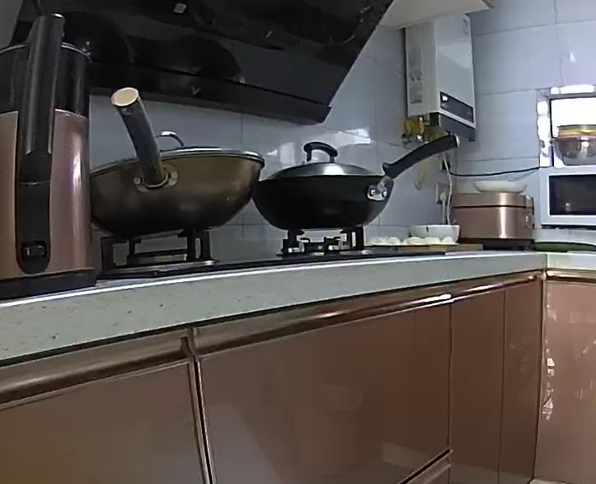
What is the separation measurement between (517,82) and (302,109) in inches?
42.79

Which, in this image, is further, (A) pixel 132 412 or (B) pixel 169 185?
(B) pixel 169 185

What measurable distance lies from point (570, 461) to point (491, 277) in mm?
721

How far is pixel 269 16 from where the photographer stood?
106.1 centimetres

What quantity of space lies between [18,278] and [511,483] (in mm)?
1302

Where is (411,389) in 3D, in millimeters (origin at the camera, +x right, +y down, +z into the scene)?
(189, 246, 810)

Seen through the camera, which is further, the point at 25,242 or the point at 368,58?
the point at 368,58

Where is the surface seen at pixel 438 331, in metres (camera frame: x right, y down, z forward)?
(0.252, 0.159, 0.875)

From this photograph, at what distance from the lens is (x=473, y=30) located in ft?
6.716

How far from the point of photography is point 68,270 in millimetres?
469

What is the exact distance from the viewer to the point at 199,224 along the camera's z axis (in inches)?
31.31

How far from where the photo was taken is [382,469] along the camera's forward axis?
0.742 meters

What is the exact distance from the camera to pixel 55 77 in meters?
0.408

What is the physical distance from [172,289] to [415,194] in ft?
5.008

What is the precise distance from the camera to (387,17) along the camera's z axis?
5.556 ft

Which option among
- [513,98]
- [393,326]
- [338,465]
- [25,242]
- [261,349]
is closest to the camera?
[25,242]

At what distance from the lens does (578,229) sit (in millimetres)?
1739

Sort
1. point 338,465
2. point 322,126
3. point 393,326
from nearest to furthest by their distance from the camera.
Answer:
point 338,465
point 393,326
point 322,126

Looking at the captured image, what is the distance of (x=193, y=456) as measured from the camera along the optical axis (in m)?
0.499

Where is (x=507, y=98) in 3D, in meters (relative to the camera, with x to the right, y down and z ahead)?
(0.840, -0.636, 1.955)

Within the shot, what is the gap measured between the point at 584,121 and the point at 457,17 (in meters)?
0.669

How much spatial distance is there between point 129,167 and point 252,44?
1.921ft

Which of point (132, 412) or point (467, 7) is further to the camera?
point (467, 7)
